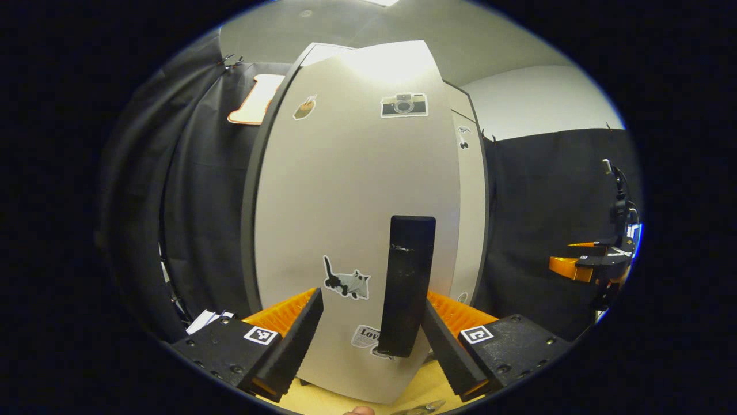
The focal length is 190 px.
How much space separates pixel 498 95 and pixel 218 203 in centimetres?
272.7

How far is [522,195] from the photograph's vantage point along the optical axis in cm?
52.2

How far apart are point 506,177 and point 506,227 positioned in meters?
0.245

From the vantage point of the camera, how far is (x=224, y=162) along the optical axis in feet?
1.603

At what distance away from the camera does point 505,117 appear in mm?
1327

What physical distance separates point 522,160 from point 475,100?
187.1 cm

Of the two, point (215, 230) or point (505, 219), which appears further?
point (505, 219)

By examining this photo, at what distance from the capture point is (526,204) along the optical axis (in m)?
0.501

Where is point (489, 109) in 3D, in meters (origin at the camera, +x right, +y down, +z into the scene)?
(1.408, -1.338, 1.476)

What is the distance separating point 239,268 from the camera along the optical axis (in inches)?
20.23

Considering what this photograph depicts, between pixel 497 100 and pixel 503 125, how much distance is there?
0.477 meters

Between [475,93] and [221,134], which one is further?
[475,93]

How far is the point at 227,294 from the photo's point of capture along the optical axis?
0.476 metres

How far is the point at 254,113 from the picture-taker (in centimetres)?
51.5

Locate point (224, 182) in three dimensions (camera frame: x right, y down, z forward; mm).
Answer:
(-507, -113, 494)

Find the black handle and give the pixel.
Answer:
(408, 285)

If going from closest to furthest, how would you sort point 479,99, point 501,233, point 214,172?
point 214,172 → point 501,233 → point 479,99

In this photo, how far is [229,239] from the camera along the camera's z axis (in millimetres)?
503
